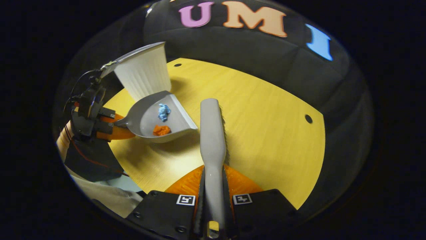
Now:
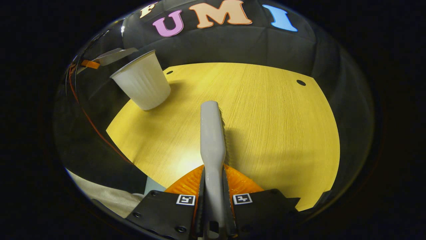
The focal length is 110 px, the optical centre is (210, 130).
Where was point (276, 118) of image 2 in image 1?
[268, 145]
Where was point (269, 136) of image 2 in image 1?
[256, 160]
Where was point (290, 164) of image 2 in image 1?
[265, 185]
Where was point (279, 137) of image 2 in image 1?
[263, 162]
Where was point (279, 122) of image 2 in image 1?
[268, 150]
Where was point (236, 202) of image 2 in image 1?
on the gripper
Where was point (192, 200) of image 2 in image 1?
on the gripper
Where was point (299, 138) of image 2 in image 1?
[279, 167]
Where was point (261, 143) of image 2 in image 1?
[247, 164]
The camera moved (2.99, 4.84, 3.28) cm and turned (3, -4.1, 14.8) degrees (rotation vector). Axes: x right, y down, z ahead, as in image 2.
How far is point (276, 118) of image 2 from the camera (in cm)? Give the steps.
Same point in image 1: (268, 145)
Lens distortion: too large to triangulate
Depth by eye ≈ 22.1 cm
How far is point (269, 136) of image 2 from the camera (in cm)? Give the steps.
Same point in image 1: (256, 160)
Lens distortion: too large to triangulate
Depth by eye ≈ 20.2 cm
